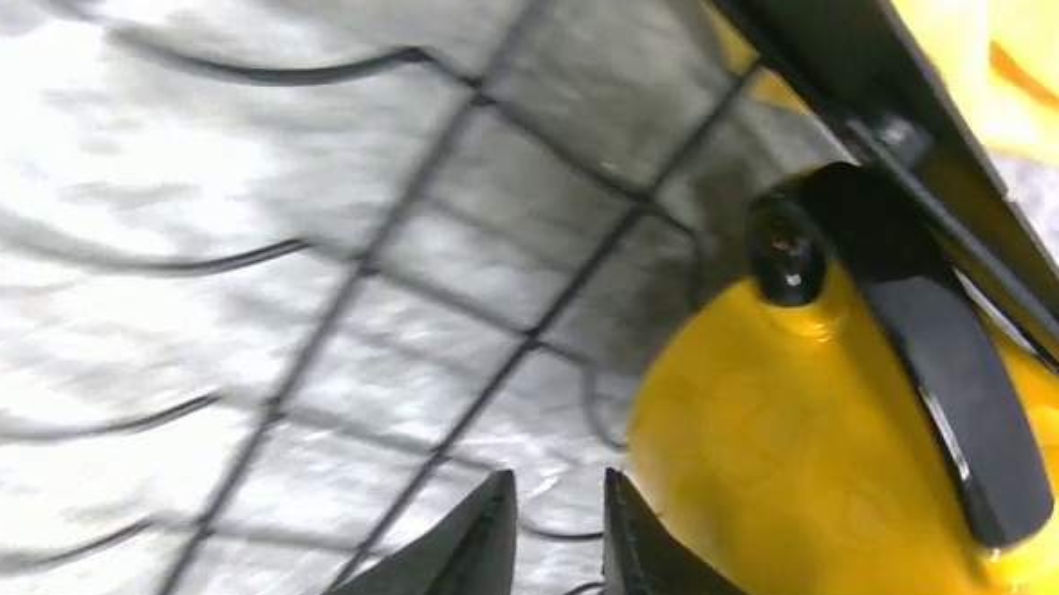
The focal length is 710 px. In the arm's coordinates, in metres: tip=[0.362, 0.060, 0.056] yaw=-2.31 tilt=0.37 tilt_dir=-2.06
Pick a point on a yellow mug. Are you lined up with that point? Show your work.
Yellow mug: pixel (785, 494)
Going straight down, the gripper lands at: (501, 361)
Offset right in the image ~ 0.033 m
Offset up in the image ~ 0.018 m, ignoring height (the point only appears below the landing spot because of the viewpoint)
Image right, in the arm's axes = (cos(yaw), sin(yaw)) = (cos(-2.31), sin(-2.31)) = (-0.674, -0.739)
Image up, in the arm's axes = (-sin(yaw), cos(yaw)) = (0.739, -0.674)
Move = offset right * image right + offset up * image up = 0.033 * (-0.674, -0.739) + 0.018 * (0.739, -0.674) = (-0.009, -0.037) m
New position = tip + move = (0.362, 0.060) + (-0.009, -0.037) = (0.353, 0.023) m
Length of the move = sqrt((-0.009)**2 + (-0.037)**2) = 0.038 m
Lined up (within 0.02 m)? 0.038 >= 0.02, so no
